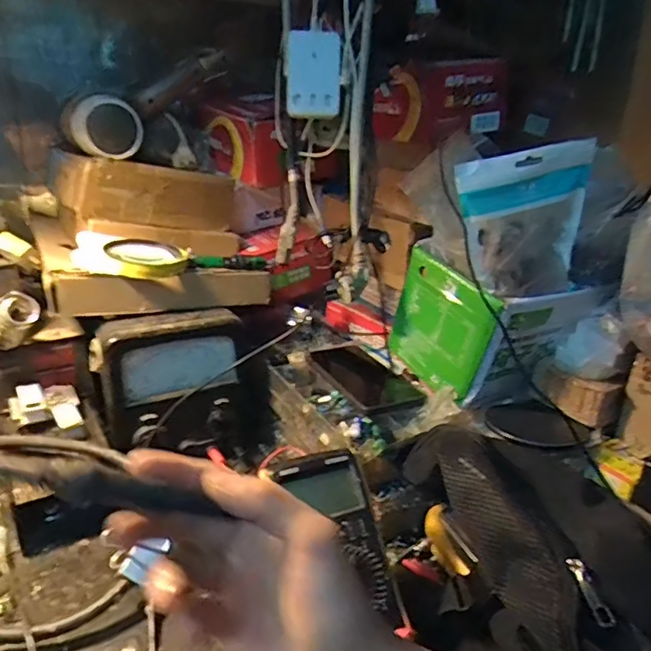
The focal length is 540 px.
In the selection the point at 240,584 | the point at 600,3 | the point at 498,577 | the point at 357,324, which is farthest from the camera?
the point at 357,324

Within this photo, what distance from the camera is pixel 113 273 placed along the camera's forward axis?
0.590 metres

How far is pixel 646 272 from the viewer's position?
0.397 m

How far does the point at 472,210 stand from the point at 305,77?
214 millimetres

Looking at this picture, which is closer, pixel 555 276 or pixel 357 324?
pixel 555 276

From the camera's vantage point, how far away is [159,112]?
776 mm

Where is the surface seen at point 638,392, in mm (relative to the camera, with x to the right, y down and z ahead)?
(302, 64, 520)

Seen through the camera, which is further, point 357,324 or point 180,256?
point 357,324

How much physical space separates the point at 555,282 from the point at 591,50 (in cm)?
31.8

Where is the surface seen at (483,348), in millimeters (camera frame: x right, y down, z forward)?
(156, 23, 534)

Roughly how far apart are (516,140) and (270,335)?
434 millimetres

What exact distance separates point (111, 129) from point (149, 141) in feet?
0.276

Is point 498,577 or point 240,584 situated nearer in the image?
point 240,584

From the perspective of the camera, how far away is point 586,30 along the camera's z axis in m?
0.638

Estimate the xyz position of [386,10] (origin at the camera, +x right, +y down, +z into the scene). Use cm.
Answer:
(5.9, -30.9, 52.9)

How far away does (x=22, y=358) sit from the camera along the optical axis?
652 millimetres

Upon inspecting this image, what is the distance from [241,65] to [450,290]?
815mm

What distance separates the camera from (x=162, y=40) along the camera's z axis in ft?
4.009

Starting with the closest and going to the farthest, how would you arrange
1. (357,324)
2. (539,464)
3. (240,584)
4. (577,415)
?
(240,584)
(539,464)
(577,415)
(357,324)

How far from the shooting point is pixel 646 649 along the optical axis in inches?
12.47

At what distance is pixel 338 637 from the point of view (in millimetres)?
255

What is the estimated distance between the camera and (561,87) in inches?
26.77

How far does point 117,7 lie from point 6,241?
813 mm
